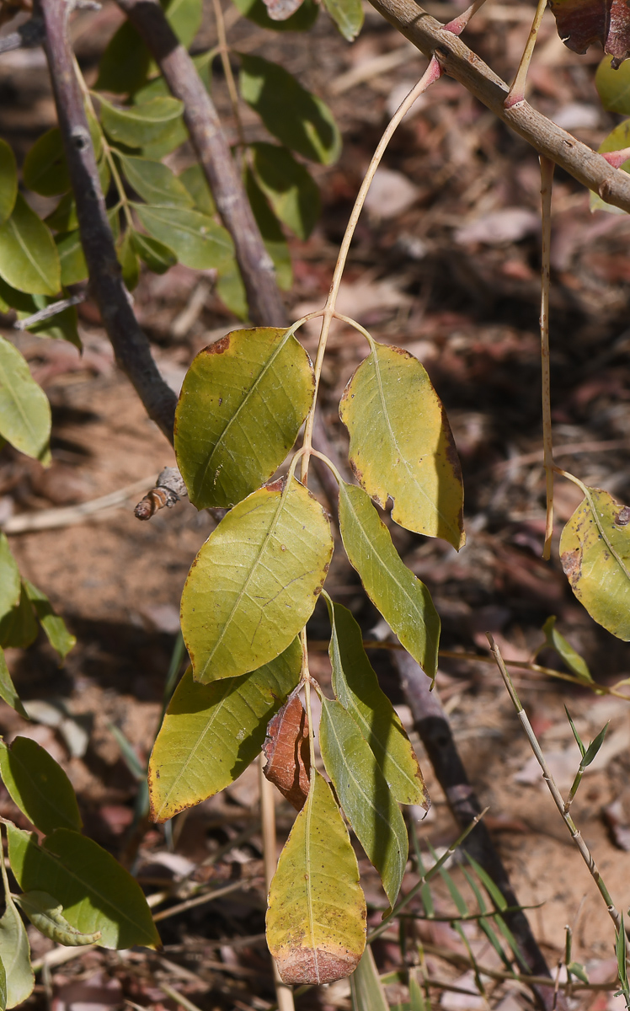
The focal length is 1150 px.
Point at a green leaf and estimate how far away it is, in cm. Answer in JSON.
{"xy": [364, 794], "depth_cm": 41.1}
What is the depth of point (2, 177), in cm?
51.0
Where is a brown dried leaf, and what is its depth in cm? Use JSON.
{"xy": [289, 752], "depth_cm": 41.0}
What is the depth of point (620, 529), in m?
0.427
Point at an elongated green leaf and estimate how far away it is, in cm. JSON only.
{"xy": [403, 443], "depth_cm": 41.0}
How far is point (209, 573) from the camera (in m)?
0.383
